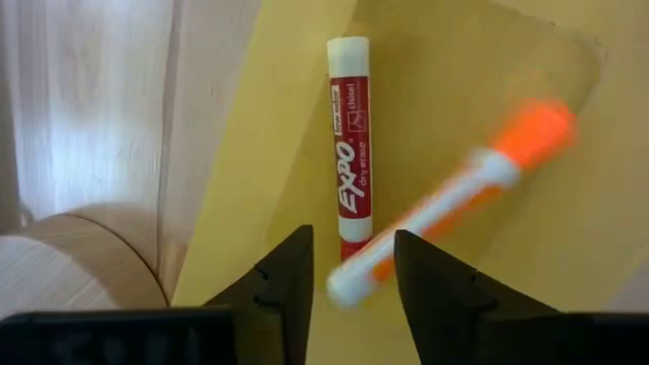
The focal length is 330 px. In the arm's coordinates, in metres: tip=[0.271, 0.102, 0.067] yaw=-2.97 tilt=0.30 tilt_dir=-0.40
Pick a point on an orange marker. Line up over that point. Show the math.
Orange marker: at (539, 133)
Spot straight below the gripper: (382, 190)
Gap right in the picture ≈ 0.075 m
Gap up in the picture ≈ 0.034 m
Picture right, in the arm's axes = (cos(yaw), sin(yaw)) = (cos(-2.97), sin(-2.97)) = (-0.985, -0.171)
Picture up, in the arm's axes = (-sin(yaw), cos(yaw)) = (0.171, -0.985)
Move = gap right * picture right + gap up * picture up = 0.075 * (-0.985, -0.171) + 0.034 * (0.171, -0.985) = (-0.068, -0.046) m
Target = tip + move = (0.271, 0.102) + (-0.068, -0.046) = (0.203, 0.056) m
Length of the move = sqrt((-0.068)^2 + (-0.046)^2) = 0.082 m
Lined up before moving (within 0.02 m)? 0.082 >= 0.02, so no
